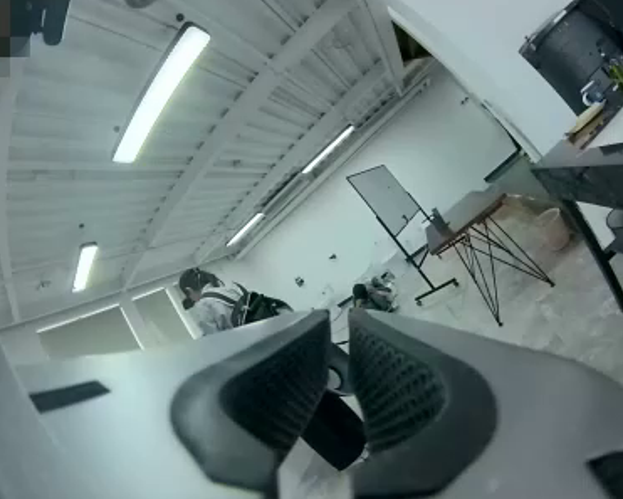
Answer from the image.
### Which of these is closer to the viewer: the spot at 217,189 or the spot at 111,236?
the spot at 111,236

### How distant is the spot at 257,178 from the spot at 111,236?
about 2.4 metres

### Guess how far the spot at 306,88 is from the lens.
about 2.7 metres

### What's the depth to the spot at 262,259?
about 5.4 metres

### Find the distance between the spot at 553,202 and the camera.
about 1.5 metres

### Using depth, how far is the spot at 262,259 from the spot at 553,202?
about 4.9 metres

